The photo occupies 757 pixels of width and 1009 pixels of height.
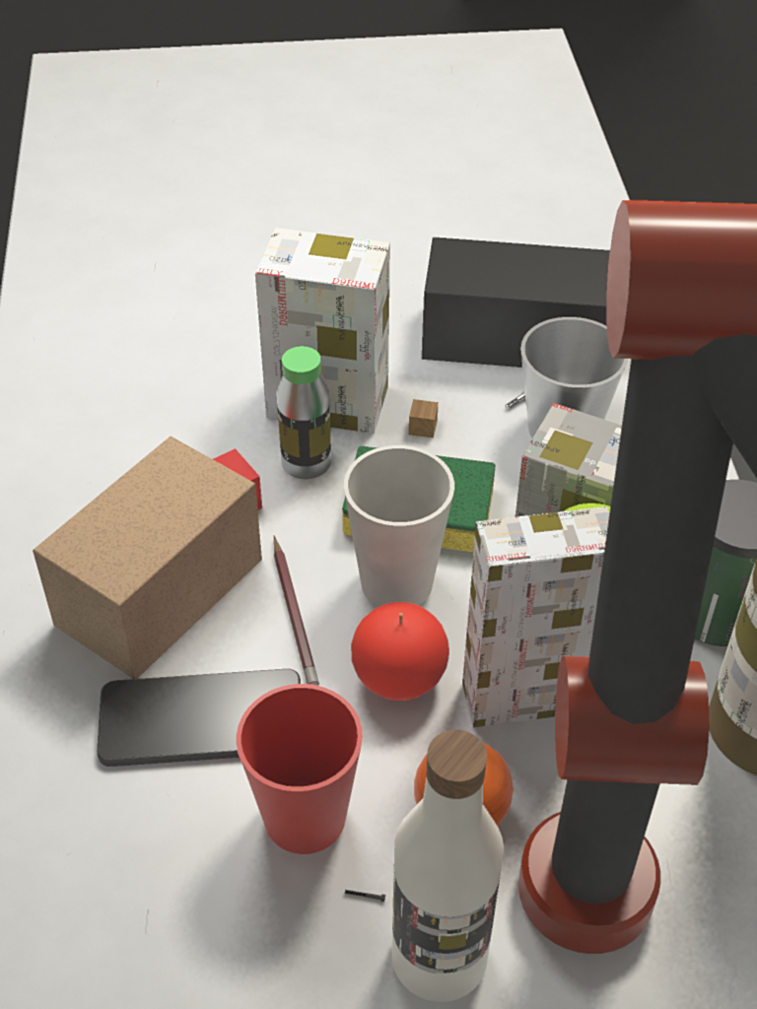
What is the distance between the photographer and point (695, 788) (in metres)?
0.93

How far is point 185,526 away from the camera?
968 mm

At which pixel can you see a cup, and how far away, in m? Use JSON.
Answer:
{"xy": [398, 497], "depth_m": 1.021}

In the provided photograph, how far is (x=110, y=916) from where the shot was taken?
33.90 inches

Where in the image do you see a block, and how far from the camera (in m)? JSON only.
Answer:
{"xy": [423, 418], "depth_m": 1.141}

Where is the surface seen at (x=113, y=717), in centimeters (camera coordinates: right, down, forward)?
(-18.6, 15.0, 95.3)

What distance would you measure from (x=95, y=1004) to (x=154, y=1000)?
3.6 cm

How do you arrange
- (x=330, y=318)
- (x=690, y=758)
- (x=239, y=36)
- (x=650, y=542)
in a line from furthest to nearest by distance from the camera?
(x=239, y=36), (x=330, y=318), (x=690, y=758), (x=650, y=542)

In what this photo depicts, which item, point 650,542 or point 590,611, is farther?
point 590,611

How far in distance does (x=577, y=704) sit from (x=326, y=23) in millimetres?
2928

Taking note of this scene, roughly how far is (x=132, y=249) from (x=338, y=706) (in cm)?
64.5

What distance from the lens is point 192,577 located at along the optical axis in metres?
0.98

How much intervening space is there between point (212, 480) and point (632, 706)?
0.42 m

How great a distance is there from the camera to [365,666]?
3.084 ft

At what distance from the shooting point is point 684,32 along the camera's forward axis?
129.81 inches

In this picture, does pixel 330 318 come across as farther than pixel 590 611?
Yes

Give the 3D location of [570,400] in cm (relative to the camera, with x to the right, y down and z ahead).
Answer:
(15.4, -8.4, 108.6)

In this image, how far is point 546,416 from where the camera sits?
107.0 cm

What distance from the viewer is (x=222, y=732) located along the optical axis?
0.94m
